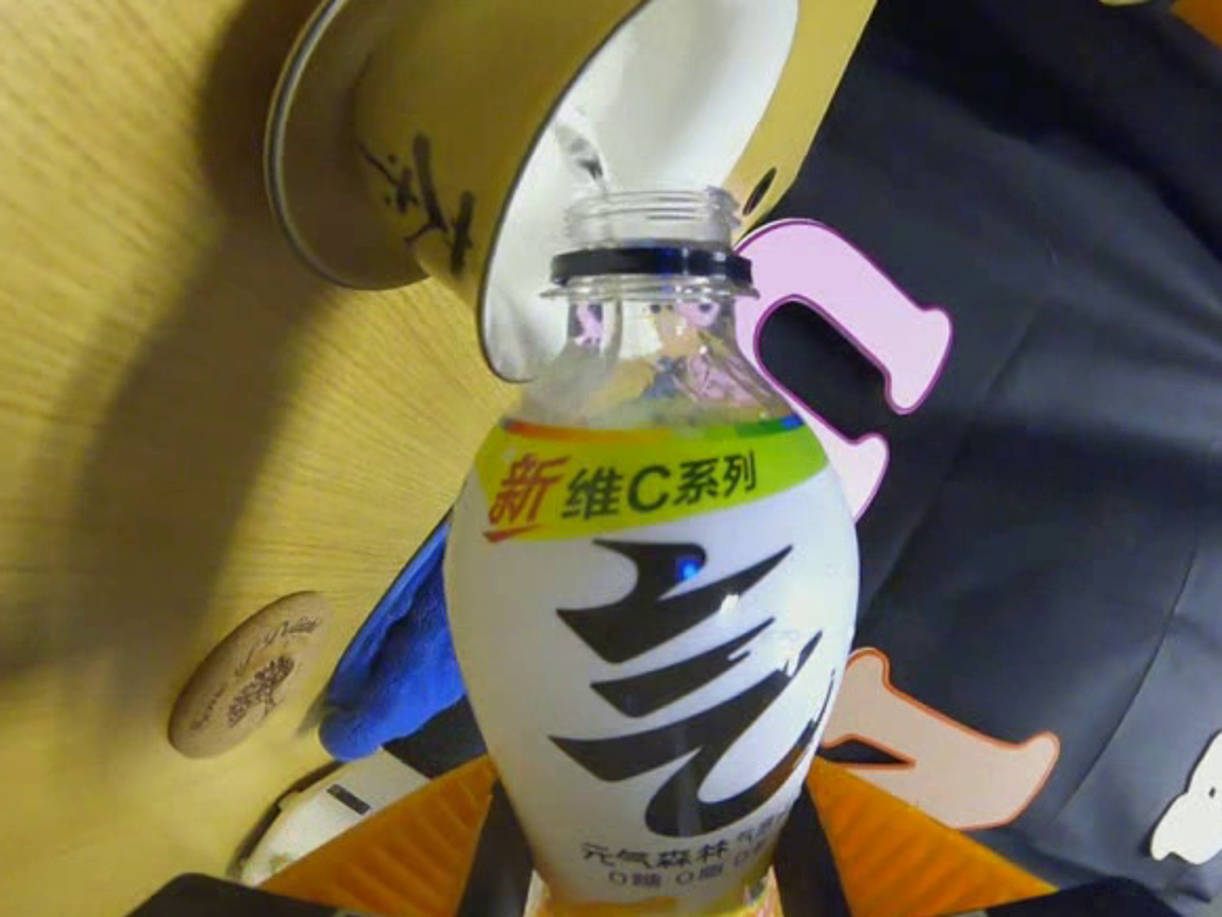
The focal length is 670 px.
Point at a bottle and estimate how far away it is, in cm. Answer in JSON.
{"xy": [650, 571], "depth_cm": 7.9}
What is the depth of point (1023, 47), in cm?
55.4
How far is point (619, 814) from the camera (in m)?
0.089
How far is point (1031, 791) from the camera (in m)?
0.577
